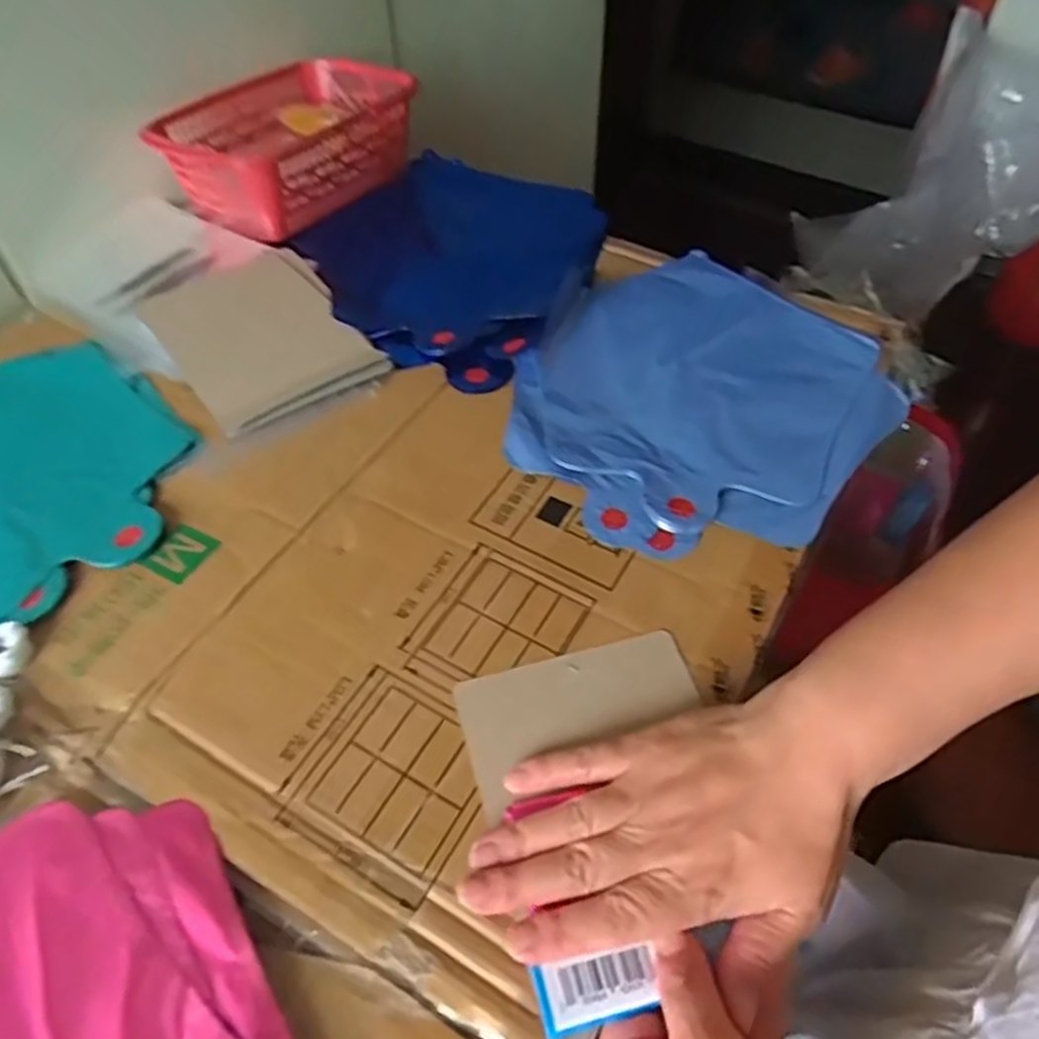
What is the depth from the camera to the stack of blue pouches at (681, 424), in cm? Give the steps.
Opposite edges: (511, 406), (910, 404)
True size across the line of sight ≈ 25.8 cm
Size in pixels = √((910 − 511)² + (406 − 404)²) = 399 px
Focal length ≈ 780 px
Depth = focal length × true size / size in pixels = 780 × 25.8 / 399 = 50.4 cm
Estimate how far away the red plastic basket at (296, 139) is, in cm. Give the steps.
Opposite edges: (182, 190), (419, 83)
True size across the line of sight ≈ 21.9 cm
Size in pixels = √((419 − 182)² + (190 − 83)²) = 260 px
Depth = focal length × true size / size in pixels = 780 × 21.9 / 260 = 65.7 cm
